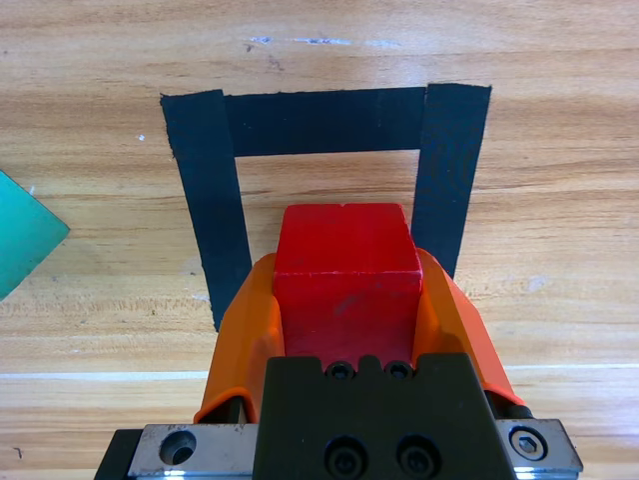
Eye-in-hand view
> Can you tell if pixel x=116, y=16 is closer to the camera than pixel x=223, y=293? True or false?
true
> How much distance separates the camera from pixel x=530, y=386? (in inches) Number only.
7.8
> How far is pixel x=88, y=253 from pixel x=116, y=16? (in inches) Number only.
3.5
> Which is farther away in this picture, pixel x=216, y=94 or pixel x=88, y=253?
pixel x=88, y=253
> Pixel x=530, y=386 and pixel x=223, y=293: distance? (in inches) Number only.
6.3
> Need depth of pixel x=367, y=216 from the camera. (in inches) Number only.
5.0
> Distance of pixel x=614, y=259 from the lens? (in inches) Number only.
6.1
